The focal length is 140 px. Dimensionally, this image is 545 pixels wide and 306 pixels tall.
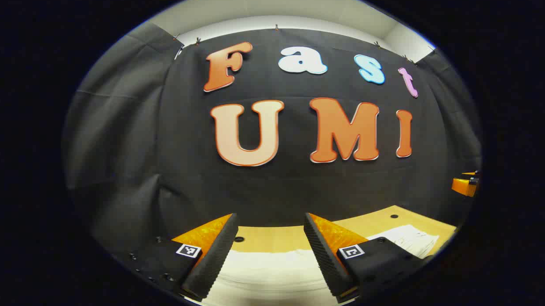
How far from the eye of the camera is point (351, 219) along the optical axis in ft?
2.070

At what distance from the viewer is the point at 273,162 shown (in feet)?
2.196

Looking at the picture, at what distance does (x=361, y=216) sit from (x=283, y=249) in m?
0.534

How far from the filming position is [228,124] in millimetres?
677

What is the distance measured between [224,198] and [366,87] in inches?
44.10

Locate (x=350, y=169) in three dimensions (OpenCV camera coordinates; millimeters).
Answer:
(392, 95, 629)

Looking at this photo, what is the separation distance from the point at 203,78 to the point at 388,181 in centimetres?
135.8

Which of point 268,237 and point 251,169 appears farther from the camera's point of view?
point 251,169

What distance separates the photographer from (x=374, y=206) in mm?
608

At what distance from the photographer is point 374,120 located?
0.632 m

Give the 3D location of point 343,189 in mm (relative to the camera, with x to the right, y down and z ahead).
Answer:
(360, 207, 631)

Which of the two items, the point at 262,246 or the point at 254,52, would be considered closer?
the point at 262,246

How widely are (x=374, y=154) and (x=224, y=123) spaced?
0.820 metres

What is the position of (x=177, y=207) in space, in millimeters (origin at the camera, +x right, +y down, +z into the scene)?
(-507, 330, 568)

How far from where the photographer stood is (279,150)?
66.7cm

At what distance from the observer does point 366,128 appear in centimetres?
62.9

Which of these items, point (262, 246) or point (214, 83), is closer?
point (262, 246)

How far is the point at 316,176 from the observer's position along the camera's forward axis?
651 mm

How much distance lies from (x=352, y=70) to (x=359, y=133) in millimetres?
505

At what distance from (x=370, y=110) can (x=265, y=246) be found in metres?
0.941

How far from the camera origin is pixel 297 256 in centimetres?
36.9
